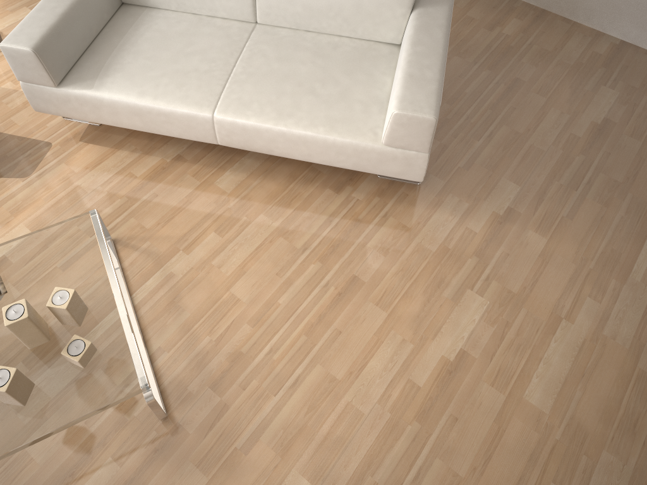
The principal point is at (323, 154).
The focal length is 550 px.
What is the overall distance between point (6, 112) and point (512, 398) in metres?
2.62

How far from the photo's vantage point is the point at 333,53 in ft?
8.13

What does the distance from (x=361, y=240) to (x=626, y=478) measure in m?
1.19

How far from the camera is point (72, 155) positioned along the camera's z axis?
260cm

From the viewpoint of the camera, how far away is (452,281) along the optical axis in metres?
2.20

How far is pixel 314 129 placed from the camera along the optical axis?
7.23 feet

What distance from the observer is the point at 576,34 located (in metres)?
3.23

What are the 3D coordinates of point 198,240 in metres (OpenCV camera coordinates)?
(-0.52, 0.36, 2.31)

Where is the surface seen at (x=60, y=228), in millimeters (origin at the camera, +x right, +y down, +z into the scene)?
(-969, 274, 2042)

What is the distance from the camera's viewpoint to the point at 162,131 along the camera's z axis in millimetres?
2391

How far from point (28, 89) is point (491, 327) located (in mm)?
2145

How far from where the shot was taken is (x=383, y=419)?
1.86 meters

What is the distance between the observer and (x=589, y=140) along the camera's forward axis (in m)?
2.70

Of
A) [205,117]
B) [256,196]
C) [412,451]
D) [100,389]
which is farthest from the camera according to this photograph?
[256,196]

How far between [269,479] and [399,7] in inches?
73.0

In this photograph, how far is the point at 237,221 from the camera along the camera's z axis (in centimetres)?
237

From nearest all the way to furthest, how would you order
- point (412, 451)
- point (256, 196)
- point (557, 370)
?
point (412, 451)
point (557, 370)
point (256, 196)

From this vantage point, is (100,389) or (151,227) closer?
(100,389)

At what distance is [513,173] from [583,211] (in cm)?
33

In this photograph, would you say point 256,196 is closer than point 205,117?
No

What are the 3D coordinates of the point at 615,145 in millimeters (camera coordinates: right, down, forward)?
(1414, -41, 2676)

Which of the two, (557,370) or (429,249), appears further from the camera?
(429,249)

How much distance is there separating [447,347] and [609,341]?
606 millimetres
